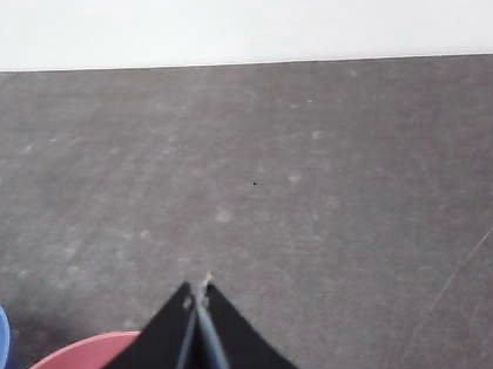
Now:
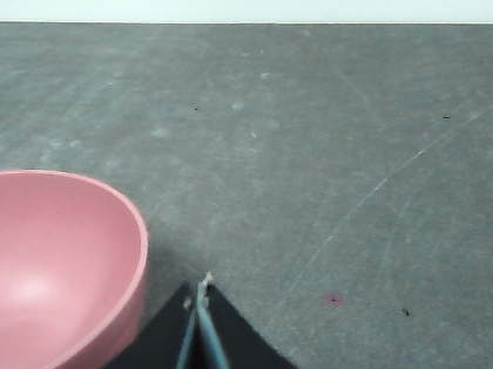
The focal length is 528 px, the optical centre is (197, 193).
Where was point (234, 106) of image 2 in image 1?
[291, 178]
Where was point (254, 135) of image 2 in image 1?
[316, 217]
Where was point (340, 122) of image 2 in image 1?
[401, 198]
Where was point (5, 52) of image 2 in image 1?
[59, 113]
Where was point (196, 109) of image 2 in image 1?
[255, 184]
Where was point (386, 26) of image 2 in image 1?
[434, 59]
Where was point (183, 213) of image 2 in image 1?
[261, 323]
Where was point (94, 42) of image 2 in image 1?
[143, 96]
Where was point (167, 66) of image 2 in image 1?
[218, 125]
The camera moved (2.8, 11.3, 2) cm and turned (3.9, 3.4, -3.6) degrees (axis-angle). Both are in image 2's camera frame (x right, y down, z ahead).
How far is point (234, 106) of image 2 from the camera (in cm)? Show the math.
Match in image 1: (291, 178)
Lens distortion: small
Without the rotation = (291, 178) rotated by (-3.9, -3.4, 3.6) degrees = (259, 219)
Shift in y = 219 - 106 = 113 px
Pixels from centre = 219 - 193 = 26 px
Depth = (focal length * move down - pixels from centre * move ahead) / shift = (528 * 11.3 - 26 * 2) / 113 = (5966.4 - 52) / 113 = 5914.4 / 113 = 52.3 cm
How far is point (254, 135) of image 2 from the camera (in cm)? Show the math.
Match in image 1: (316, 217)
Lens distortion: small
Without the rotation = (316, 217) rotated by (-3.9, -3.4, 3.6) degrees = (281, 259)
Shift in y = 259 - 135 = 124 px
Pixels from centre = 259 - 193 = 66 px
Depth = (focal length * move down - pixels from centre * move ahead) / shift = (528 * 11.3 - 66 * 2) / 124 = (5966.4 - 132) / 124 = 5834.4 / 124 = 47.1 cm
